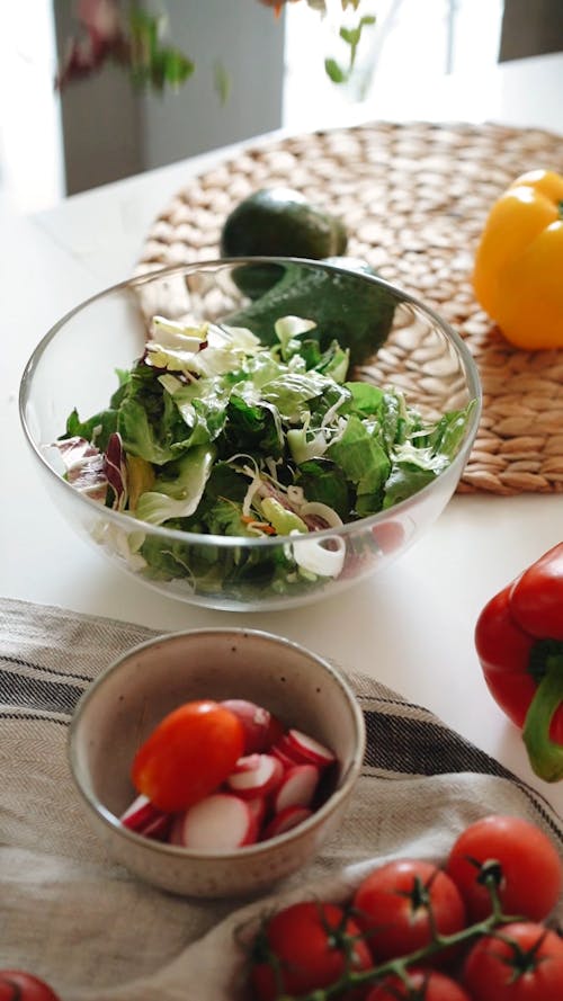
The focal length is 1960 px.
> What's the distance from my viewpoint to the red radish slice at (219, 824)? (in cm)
~76.7 cm
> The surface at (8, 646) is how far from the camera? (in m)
~0.923 m
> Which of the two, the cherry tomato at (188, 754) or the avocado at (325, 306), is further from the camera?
the avocado
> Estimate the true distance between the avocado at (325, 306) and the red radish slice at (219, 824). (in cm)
~39.7 cm
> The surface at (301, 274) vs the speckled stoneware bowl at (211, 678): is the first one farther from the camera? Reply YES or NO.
YES
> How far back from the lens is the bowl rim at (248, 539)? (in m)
~0.870 m
